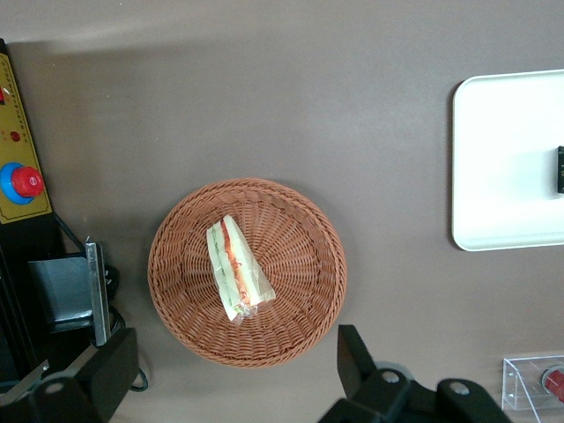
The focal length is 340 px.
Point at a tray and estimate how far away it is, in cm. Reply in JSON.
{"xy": [503, 159], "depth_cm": 52.4}
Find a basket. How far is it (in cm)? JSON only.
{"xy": [299, 265], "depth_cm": 54.4}
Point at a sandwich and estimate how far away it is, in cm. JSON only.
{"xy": [239, 269], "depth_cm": 46.2}
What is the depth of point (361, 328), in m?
0.576
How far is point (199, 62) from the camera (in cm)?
50.3
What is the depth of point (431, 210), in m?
0.540
